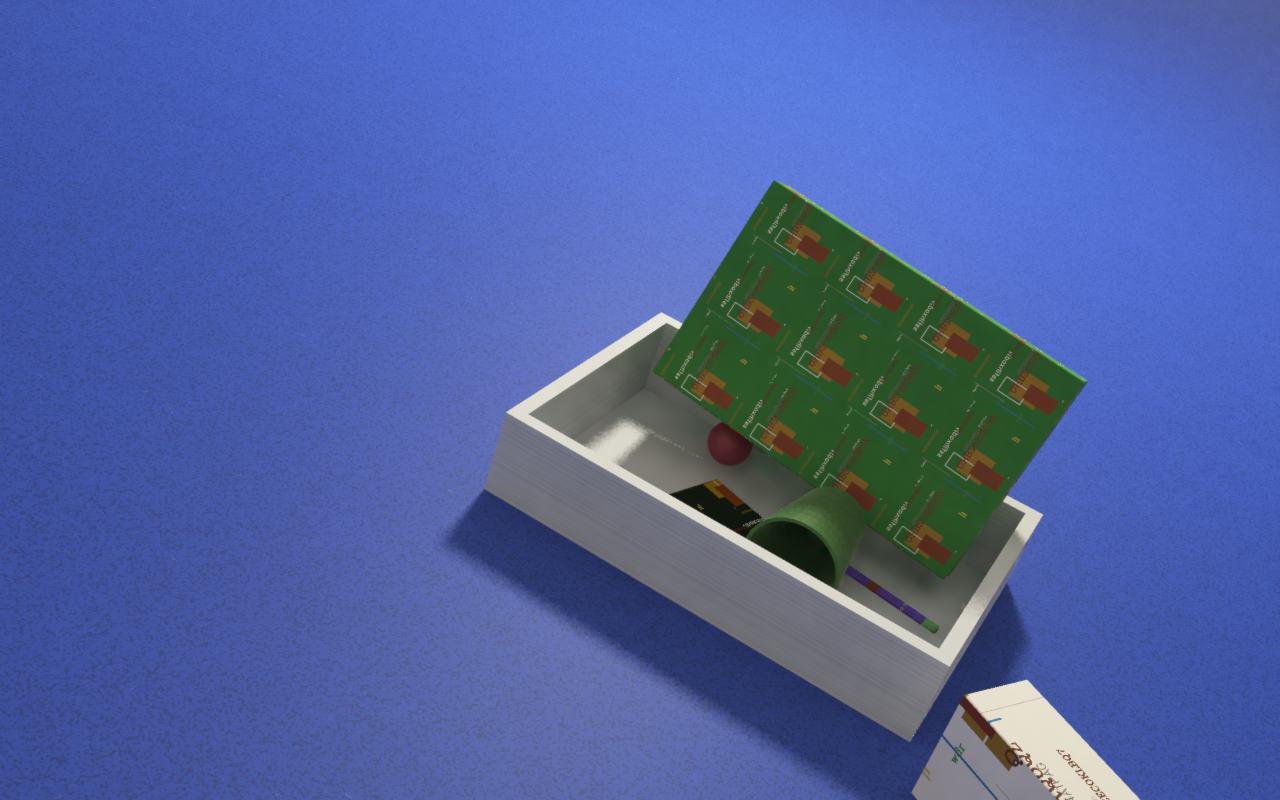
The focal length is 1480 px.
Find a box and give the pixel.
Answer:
[867, 377]

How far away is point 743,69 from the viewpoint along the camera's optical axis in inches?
89.00

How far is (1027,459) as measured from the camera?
1.167 metres

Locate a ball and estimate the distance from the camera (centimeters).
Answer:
[728, 445], 127.6 centimeters

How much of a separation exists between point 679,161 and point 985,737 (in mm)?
1066

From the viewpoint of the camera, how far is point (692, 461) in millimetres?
1291

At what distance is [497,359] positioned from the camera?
134.7cm

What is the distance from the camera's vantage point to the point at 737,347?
4.091ft

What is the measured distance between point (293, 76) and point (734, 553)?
0.962 meters

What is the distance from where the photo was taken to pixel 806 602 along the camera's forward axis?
1.067m

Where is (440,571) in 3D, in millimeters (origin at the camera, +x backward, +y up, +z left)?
(-1077, -125, 145)

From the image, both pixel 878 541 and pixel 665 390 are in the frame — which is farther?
pixel 665 390

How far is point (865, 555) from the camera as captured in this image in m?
1.245

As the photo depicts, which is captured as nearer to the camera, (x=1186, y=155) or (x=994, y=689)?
(x=994, y=689)

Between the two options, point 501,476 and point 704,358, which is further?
point 704,358

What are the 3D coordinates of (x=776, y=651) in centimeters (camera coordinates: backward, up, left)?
(-109.5, -18.6, -10.1)

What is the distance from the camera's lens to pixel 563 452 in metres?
1.125

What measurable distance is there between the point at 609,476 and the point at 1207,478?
758 millimetres

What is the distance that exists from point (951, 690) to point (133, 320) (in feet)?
2.389
